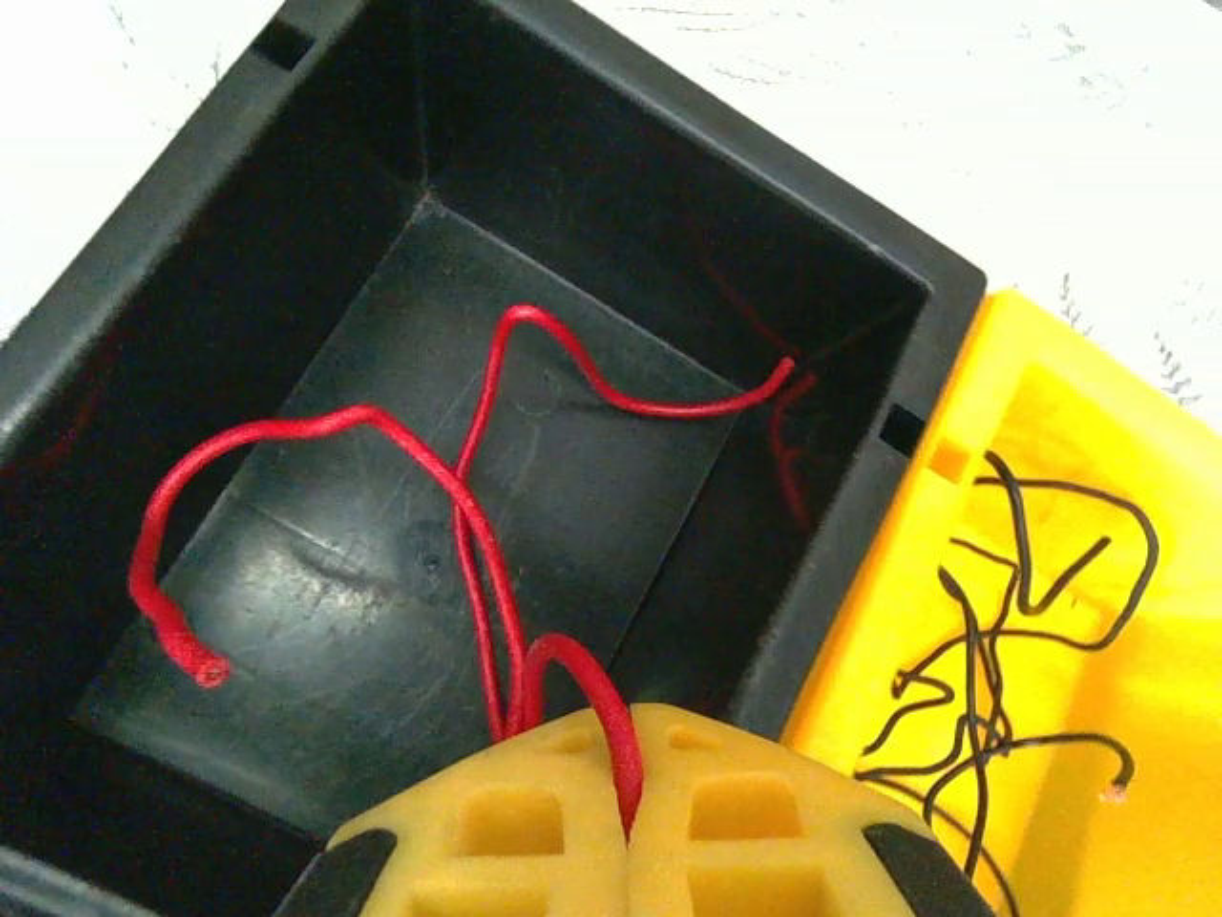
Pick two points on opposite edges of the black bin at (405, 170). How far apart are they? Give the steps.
Actual span ≈ 11.7 cm
Opposite edges: (39, 306), (802, 675)
Span in pixels = √((802 − 39)² + (675 − 306)²) = 848 px
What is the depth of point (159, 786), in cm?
15.0
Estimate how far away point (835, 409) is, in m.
0.136
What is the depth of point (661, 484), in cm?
18.8
